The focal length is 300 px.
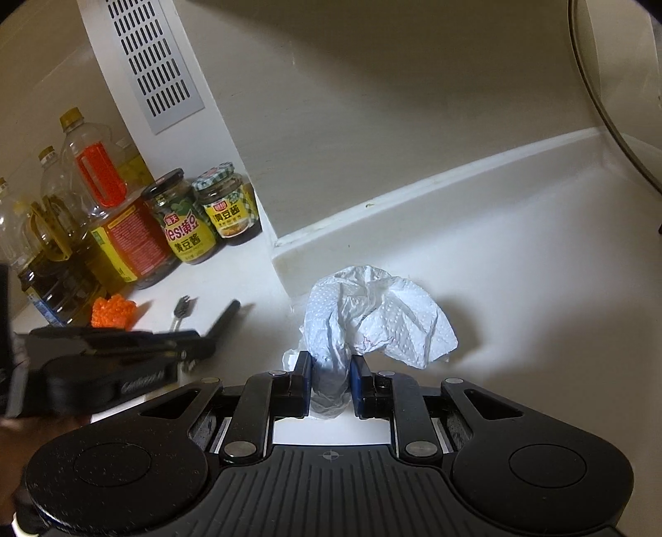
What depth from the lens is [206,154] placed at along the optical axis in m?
0.38

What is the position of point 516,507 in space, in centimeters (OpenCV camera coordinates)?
(3.3, 4.0, 3.5)

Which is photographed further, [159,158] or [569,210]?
[159,158]

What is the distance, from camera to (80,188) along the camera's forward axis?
0.31 metres

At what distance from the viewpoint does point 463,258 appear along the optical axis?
0.772ft

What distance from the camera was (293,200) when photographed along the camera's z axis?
0.23 m

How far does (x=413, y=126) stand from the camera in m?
0.21

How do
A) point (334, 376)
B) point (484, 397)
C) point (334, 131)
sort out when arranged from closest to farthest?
point (484, 397), point (334, 376), point (334, 131)

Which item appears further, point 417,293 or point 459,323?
point 459,323

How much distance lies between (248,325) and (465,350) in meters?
0.18

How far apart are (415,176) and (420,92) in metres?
0.07

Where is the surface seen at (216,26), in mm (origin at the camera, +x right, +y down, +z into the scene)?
(-70, -164, 140)

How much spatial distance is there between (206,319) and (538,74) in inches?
16.58

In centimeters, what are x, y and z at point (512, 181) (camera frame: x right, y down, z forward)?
(18.1, -9.5, 24.8)

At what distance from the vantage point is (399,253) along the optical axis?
10.07 inches

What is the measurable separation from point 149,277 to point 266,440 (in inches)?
15.95

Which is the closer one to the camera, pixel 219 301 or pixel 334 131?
pixel 334 131

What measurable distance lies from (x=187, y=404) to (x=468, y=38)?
11.77 inches

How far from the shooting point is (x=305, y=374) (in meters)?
0.10

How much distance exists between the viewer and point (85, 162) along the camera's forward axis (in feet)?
0.95

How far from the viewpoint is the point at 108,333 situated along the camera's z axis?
0.20m

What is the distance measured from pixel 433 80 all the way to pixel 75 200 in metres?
0.46

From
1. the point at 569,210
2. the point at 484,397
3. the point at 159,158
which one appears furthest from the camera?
the point at 159,158
